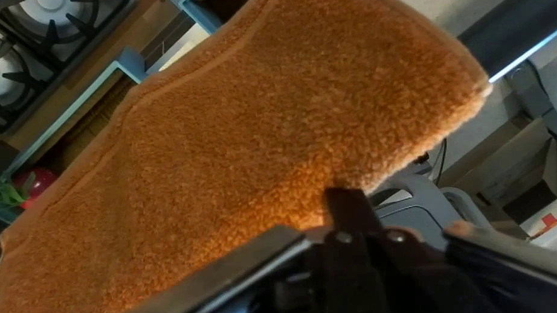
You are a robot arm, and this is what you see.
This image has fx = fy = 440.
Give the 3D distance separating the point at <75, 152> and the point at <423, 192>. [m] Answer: Roughly 0.773 metres.
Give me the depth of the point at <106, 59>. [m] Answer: Roughly 0.613 metres.
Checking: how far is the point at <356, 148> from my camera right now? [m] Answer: Roughly 0.173 metres.
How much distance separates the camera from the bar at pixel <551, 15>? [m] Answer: Roughly 0.160 metres.
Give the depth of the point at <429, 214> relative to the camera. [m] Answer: Roughly 0.995 metres.
